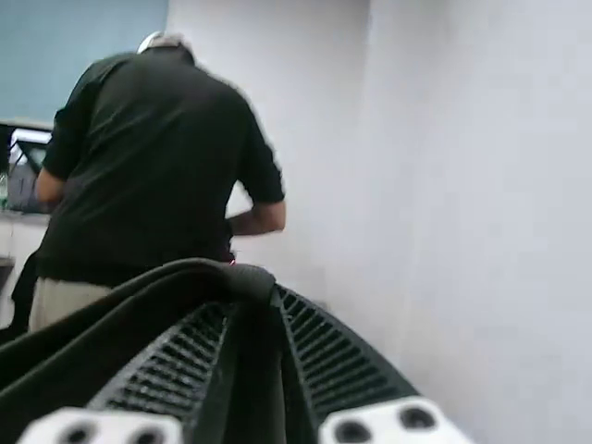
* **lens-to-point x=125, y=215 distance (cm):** 73.3
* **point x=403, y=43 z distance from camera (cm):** 126.8
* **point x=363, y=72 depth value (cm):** 161.8
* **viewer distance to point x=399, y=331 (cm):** 112.5
